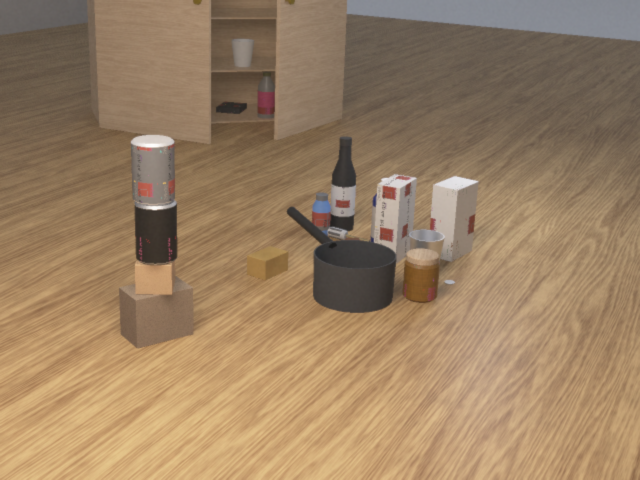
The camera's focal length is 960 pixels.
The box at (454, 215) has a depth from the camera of 2.17 meters.
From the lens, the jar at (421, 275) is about 1.95 meters away.
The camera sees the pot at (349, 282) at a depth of 1.89 meters.
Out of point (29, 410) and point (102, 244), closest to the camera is point (29, 410).
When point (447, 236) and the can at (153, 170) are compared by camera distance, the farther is point (447, 236).
